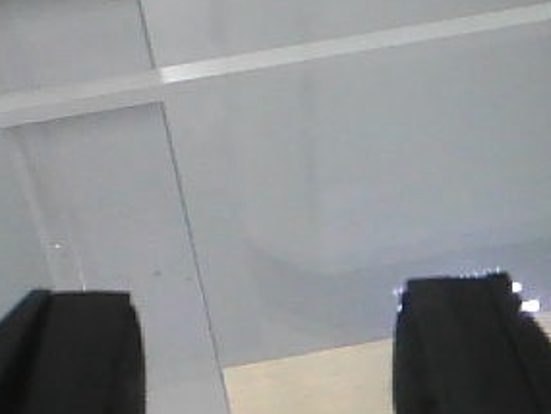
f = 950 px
The spot at (130, 353) lies at roughly 11.3 centimeters from the camera.
The depth of the spot at (16, 59) is 42.3 centimeters.
A straight line from the spot at (33, 209) to the spot at (68, 310) would be 39.4 centimeters long.
Relative to the camera, the spot at (33, 209) sits at a depth of 49.4 centimeters.
The spot at (68, 310) has a depth from the camera of 11.3 centimeters.
The distance from the camera to the spot at (124, 153) is 47.7 centimeters.
